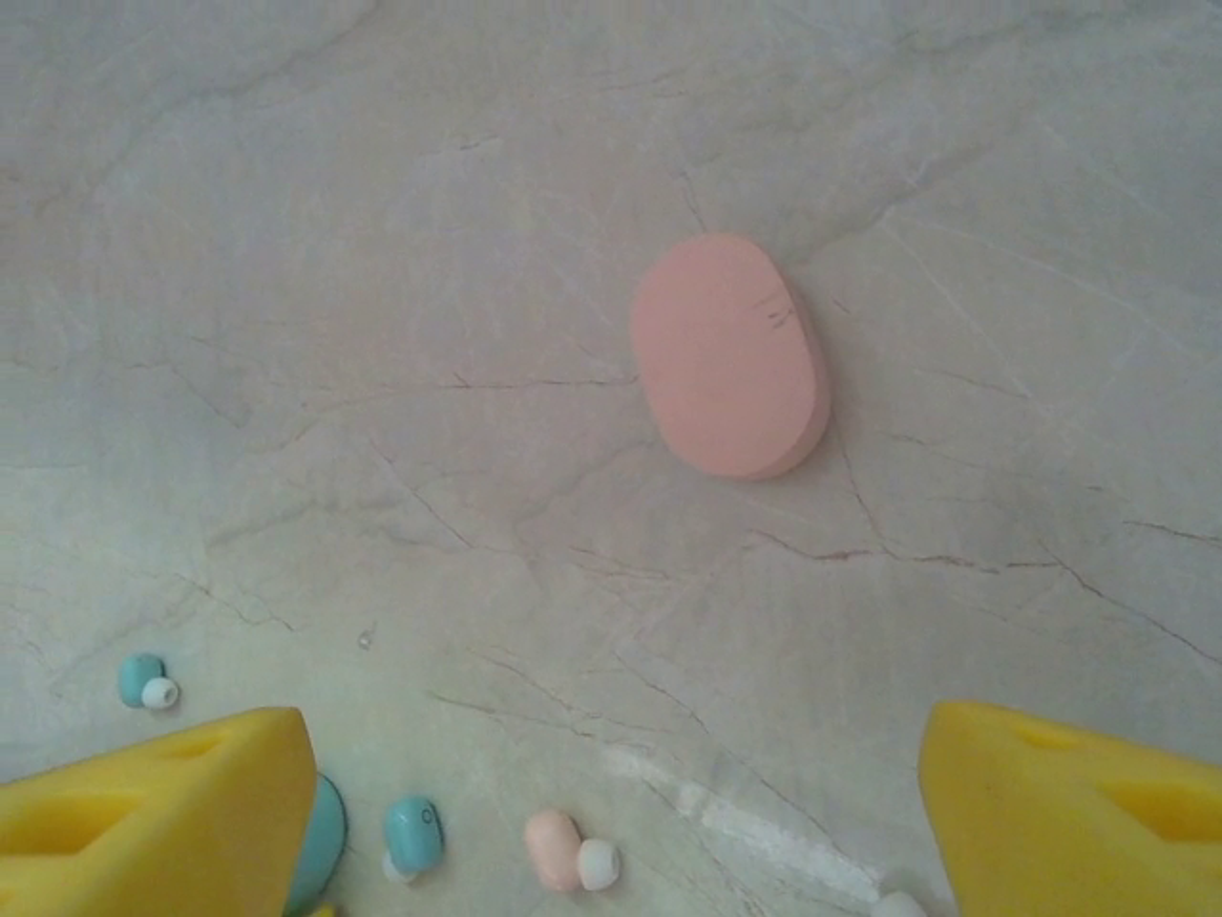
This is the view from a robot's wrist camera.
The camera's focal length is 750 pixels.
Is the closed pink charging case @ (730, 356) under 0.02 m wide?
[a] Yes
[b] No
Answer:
[b] No
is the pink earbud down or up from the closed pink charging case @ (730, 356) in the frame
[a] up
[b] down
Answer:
[b] down
